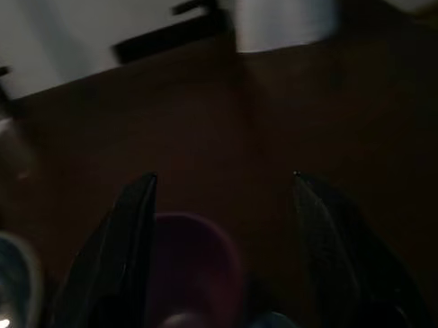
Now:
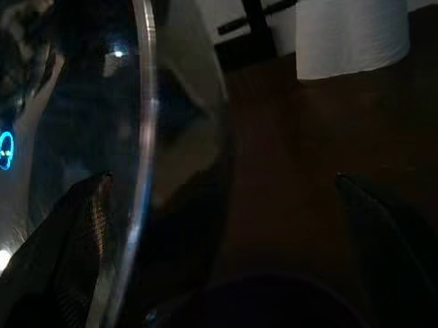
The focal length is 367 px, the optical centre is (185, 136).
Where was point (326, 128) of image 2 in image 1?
[262, 94]
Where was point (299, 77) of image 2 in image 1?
[239, 50]
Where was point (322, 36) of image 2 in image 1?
[261, 11]
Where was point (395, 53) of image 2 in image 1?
[324, 28]
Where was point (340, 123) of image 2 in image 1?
[274, 89]
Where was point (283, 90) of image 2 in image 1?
[227, 63]
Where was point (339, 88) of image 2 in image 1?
[276, 60]
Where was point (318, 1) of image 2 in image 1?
out of view
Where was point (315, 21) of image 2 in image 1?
out of view
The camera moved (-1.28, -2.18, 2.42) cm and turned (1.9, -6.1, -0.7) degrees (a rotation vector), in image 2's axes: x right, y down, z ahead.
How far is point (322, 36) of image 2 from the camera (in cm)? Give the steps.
Same point in image 1: (261, 11)
Lens distortion: small
Corrected for the turn = (261, 11) rotated by (-1.9, 6.1, 0.7) degrees = (303, 22)
Shift in x = 303 - 322 = -19 px
Pixels from centre = 303 - 185 = 118 px
Depth = (focal length * move right - pixels from centre * move ahead) / shift = (367 * (-1.28) - 118 * 2.42) / (-19) = (-469.76 - 285.56) / (-19) = -755.32 / (-19) = 39.8 cm
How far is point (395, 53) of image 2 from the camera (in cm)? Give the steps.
Same point in image 1: (324, 28)
Lens distortion: small
Corrected for the turn = (324, 28) rotated by (-1.9, 6.1, 0.7) degrees = (370, 38)
Shift in x = 370 - 395 = -25 px
Pixels from centre = 370 - 185 = 185 px
Depth = (focal length * move right - pixels from centre * move ahead) / shift = (367 * (-1.28) - 185 * 2.42) / (-25) = (-469.76 - 447.7) / (-25) = -917.46 / (-25) = 36.7 cm
